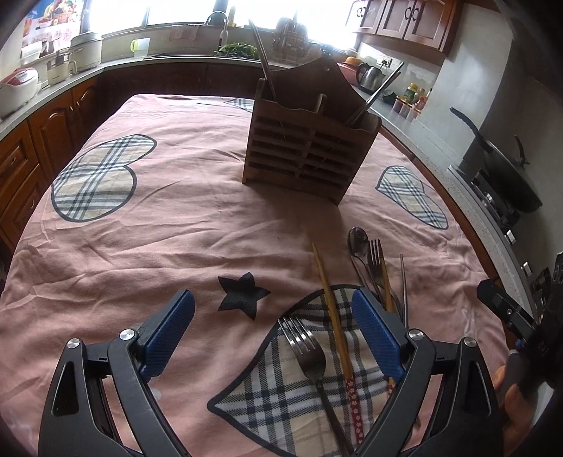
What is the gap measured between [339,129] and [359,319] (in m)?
0.201

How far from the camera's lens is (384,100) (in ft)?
3.717

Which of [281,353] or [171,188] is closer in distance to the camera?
[281,353]

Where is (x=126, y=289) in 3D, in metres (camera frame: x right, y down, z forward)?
(-0.123, 0.051, 0.152)

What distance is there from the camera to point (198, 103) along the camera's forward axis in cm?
45.7

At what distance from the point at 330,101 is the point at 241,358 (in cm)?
30.3

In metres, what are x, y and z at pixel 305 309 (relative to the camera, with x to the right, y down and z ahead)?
(0.031, 0.070, 0.184)

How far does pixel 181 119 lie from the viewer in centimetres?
37.6

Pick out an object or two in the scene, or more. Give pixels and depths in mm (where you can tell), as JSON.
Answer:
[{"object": "spoon", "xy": [358, 241], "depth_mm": 242}, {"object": "fork", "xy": [310, 355], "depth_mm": 148}, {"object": "wooden utensil holder", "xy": [310, 141], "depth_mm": 233}, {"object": "pink cloth", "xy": [183, 232], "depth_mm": 206}, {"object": "wooden chopstick", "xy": [333, 309], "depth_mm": 185}, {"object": "wok", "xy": [510, 169]}]

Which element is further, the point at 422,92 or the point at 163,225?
the point at 422,92

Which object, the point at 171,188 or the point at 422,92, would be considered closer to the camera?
the point at 171,188

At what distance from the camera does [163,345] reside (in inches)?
2.88

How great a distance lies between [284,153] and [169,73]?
1.254m

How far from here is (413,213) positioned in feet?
1.121

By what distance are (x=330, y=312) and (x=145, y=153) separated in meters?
0.330

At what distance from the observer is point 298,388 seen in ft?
0.450

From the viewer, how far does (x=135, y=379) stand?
4.5cm

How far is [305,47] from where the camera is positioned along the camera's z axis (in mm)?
1201
